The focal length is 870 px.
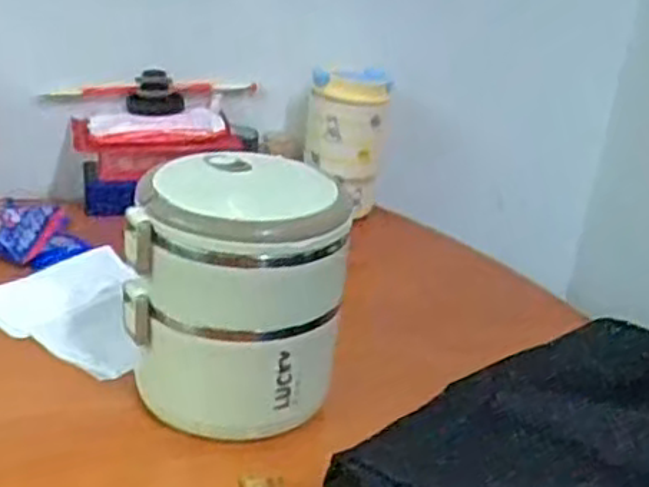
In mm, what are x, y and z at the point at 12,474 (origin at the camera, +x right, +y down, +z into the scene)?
(-207, 153, 575)

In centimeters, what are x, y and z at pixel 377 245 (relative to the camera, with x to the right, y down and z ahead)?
(6.2, 0.2, 101.4)

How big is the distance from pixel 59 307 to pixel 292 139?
1.265 feet

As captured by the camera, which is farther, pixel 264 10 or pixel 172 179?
pixel 264 10

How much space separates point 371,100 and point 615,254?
45.0 cm

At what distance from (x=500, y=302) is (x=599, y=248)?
14.86 inches

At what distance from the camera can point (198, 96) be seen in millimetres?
934

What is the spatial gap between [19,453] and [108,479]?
68mm

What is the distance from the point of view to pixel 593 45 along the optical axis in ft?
3.832

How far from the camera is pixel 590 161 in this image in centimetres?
119.6

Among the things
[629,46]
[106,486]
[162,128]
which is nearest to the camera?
[106,486]

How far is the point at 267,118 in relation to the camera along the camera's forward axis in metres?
1.005

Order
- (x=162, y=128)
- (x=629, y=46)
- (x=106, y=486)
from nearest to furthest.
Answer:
(x=106, y=486) < (x=162, y=128) < (x=629, y=46)

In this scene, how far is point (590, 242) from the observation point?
1211 millimetres

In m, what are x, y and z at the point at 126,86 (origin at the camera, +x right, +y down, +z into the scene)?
(-0.212, -0.168, 0.932)

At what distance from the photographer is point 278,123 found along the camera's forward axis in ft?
3.312

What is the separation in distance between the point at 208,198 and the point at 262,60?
0.461 m

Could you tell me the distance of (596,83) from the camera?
116.9 cm

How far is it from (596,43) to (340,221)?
0.723m

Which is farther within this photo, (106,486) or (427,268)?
(427,268)

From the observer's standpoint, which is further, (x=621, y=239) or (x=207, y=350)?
(x=621, y=239)

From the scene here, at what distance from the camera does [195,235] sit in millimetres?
572

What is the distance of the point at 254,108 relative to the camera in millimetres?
996
